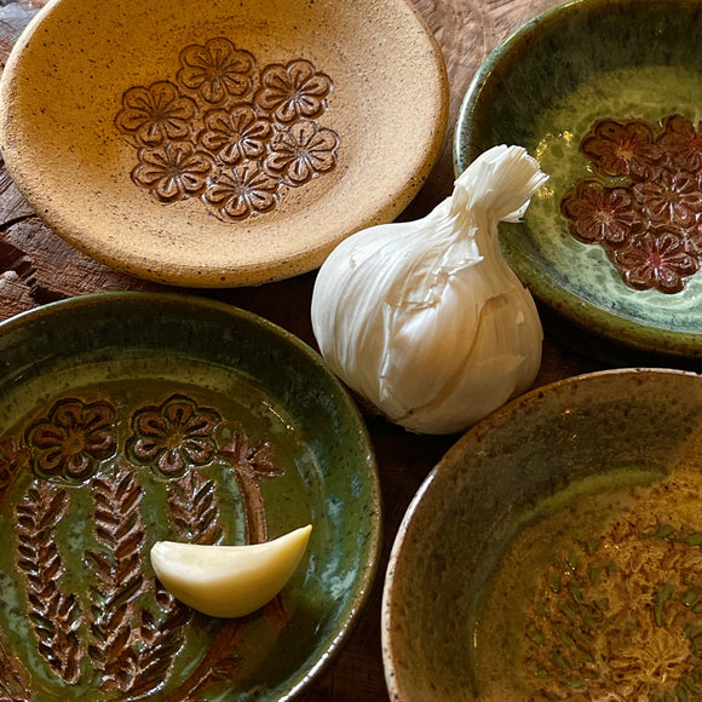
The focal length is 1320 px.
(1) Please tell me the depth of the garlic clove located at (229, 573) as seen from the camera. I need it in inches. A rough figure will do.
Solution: 11 in, roughly.
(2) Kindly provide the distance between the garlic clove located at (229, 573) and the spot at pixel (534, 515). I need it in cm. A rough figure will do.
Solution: Roughly 8 cm in a straight line.
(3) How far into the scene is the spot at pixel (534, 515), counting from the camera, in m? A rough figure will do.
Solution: It's 0.32 m away.
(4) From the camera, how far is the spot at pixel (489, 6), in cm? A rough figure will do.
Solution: I'd estimate 41 cm.
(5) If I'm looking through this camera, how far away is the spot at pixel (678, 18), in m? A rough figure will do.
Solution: Depth: 0.39 m.
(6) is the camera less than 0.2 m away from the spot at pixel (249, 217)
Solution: No.
